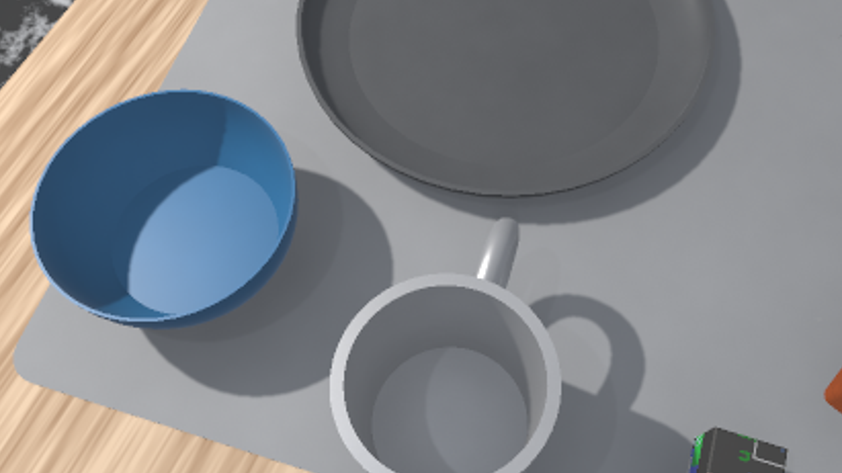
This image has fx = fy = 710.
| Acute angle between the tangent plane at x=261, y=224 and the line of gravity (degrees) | 90 |
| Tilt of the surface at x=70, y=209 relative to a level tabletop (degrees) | 69 |
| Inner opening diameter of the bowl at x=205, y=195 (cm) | 10.5 |
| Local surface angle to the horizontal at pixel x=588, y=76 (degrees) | 0 |
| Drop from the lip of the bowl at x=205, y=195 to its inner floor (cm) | 3.7 |
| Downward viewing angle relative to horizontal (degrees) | 64 |
